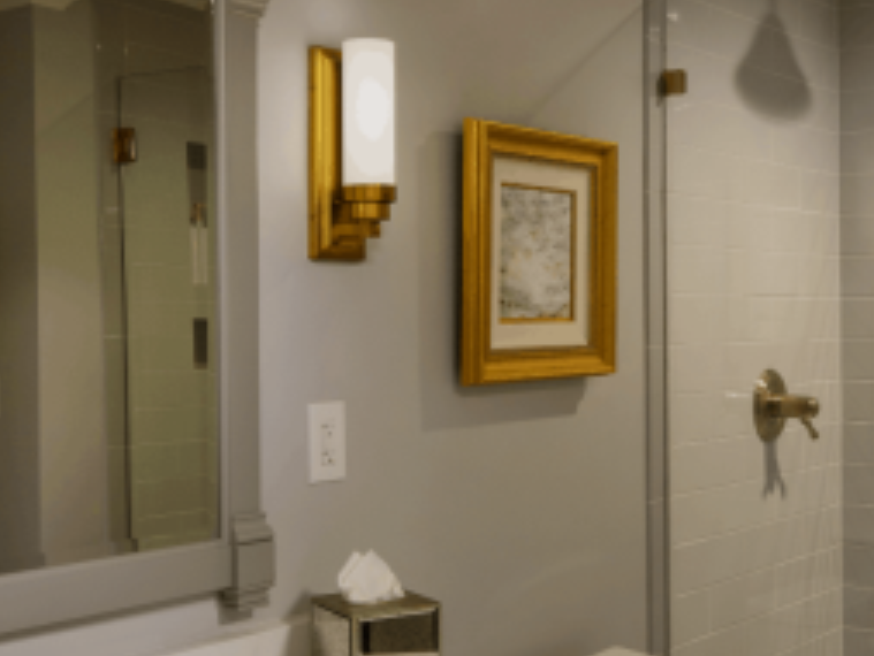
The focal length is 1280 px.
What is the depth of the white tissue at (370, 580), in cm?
183.3
